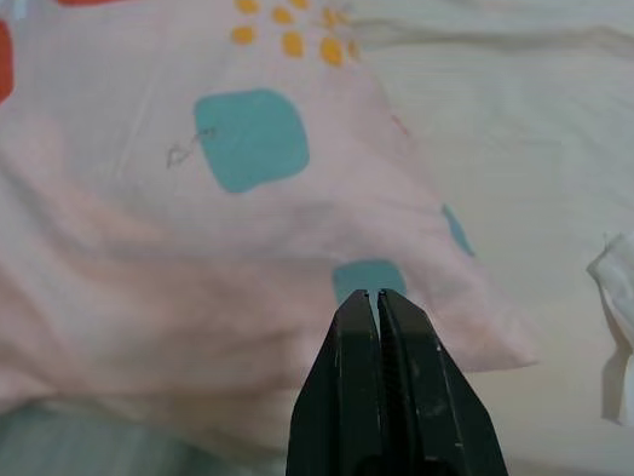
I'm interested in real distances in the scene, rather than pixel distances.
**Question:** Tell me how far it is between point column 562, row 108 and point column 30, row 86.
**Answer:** About 344 mm.

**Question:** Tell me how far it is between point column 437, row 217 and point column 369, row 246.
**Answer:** About 38 mm.

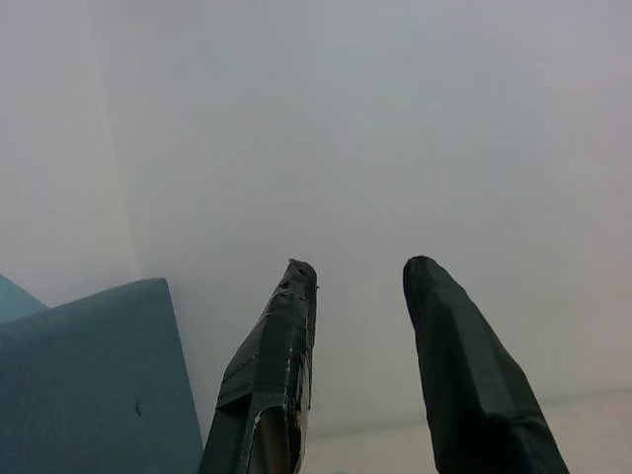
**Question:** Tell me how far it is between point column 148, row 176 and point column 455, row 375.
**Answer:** About 856 mm.

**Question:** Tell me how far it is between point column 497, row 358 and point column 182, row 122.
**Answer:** About 856 mm.

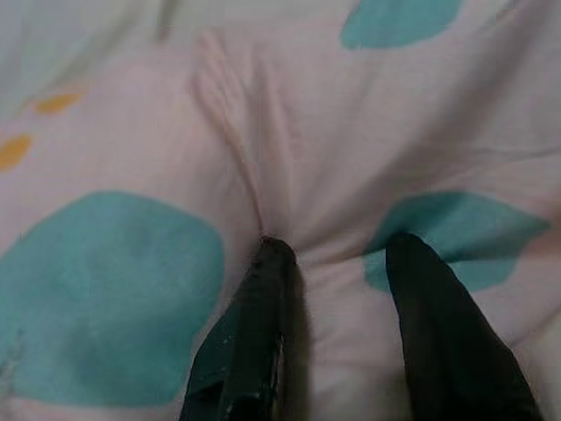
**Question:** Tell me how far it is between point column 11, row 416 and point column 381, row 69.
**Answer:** About 103 mm.

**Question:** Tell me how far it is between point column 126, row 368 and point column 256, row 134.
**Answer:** About 58 mm.

